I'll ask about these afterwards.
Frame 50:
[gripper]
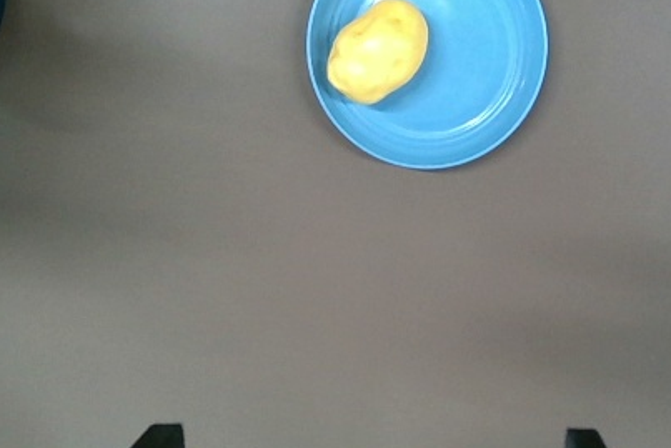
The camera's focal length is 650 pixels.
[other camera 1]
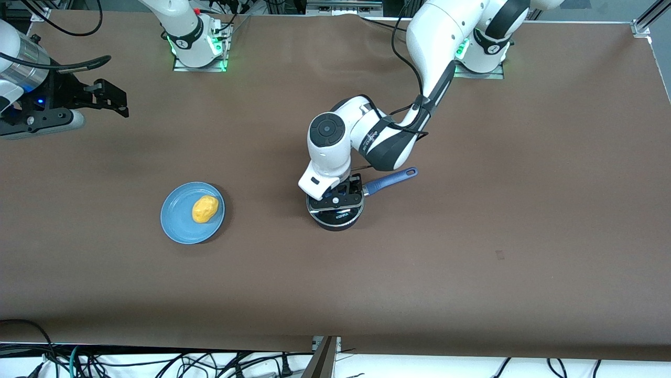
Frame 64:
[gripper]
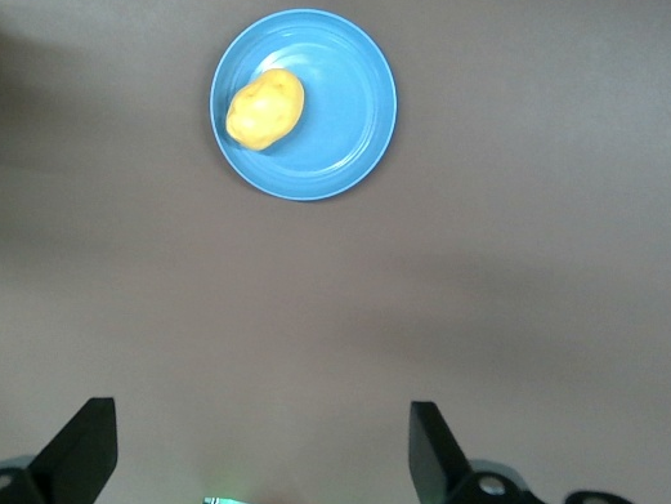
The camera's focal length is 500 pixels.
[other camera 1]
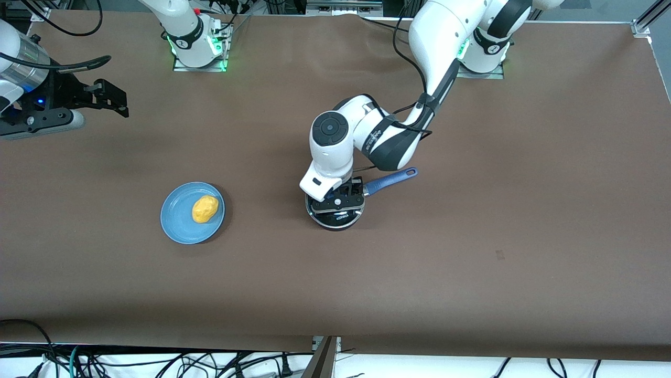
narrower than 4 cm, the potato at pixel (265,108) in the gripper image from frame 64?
No
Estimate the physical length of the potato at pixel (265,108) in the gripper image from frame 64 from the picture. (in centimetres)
9.0 cm.
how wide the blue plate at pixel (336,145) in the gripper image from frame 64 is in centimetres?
It measures about 20.0 cm.
